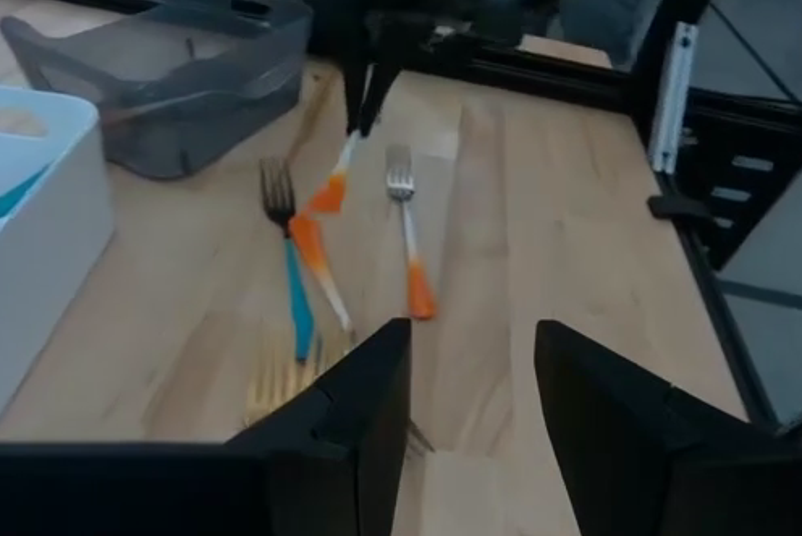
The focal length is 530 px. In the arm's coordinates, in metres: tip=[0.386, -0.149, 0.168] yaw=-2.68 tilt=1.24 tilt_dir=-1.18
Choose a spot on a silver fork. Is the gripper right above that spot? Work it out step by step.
Silver fork: at (400, 157)
Going straight down, the gripper lands: below the image
Offset right in the image ~ -0.012 m
Offset up in the image ~ 0.334 m
Image right, in the arm's axes = (cos(yaw), sin(yaw)) = (cos(-2.68), sin(-2.68)) = (-0.895, -0.445)
Image up, in the arm's axes = (-sin(yaw), cos(yaw)) = (0.445, -0.895)
Move = offset right * image right + offset up * image up = -0.012 * (-0.895, -0.445) + 0.334 * (0.445, -0.895) = (0.159, -0.294) m
Goal = tip + move = (0.386, -0.149) + (0.159, -0.294) = (0.545, -0.443) m
Distance to move = sqrt(0.159**2 + (-0.294)**2) = 0.334 m
Lined up (within 0.02 m)? 0.334 >= 0.02, so no
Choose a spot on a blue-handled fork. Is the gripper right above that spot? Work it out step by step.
Blue-handled fork: at (277, 187)
Going straight down, the gripper lands: below the image
Offset right in the image ~ -0.102 m
Offset up in the image ~ 0.269 m
Image right, in the arm's axes = (cos(yaw), sin(yaw)) = (cos(-2.68), sin(-2.68)) = (-0.895, -0.445)
Image up, in the arm's axes = (-sin(yaw), cos(yaw)) = (0.445, -0.895)
Move = offset right * image right + offset up * image up = -0.102 * (-0.895, -0.445) + 0.269 * (0.445, -0.895) = (0.211, -0.195) m
Goal = tip + move = (0.386, -0.149) + (0.211, -0.195) = (0.597, -0.344) m
Distance to move = sqrt(0.211**2 + (-0.195)**2) = 0.287 m
Lined up (within 0.02 m)? 0.287 >= 0.02, so no
